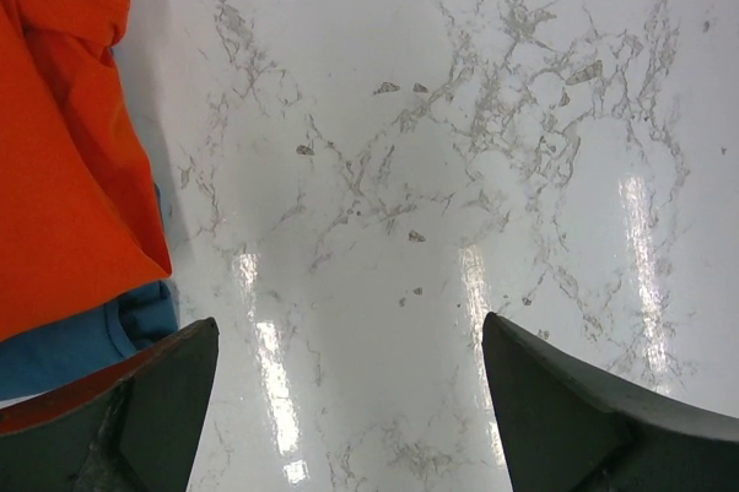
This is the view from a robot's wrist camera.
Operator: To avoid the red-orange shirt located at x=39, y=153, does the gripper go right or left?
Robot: right
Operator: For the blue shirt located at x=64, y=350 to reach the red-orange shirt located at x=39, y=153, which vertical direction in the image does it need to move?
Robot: up
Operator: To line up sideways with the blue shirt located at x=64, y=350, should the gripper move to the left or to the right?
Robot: left
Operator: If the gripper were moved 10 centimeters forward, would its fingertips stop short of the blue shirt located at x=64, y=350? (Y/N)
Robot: N.
